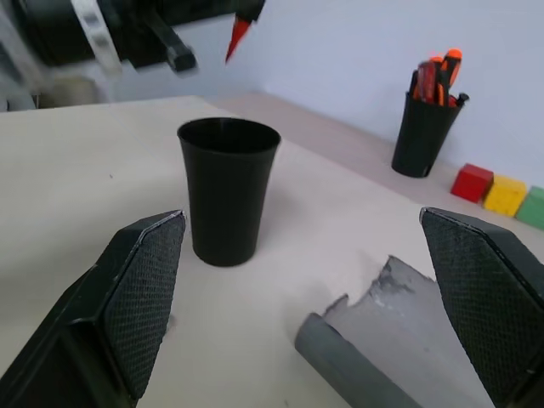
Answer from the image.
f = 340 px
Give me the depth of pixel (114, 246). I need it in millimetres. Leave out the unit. 71
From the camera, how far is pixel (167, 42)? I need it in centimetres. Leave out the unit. 16.8
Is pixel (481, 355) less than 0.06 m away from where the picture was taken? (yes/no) no
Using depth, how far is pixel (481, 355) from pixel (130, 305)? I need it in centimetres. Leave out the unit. 7.4
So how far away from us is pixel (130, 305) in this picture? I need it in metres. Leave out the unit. 0.065
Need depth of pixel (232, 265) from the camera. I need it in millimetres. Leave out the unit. 301
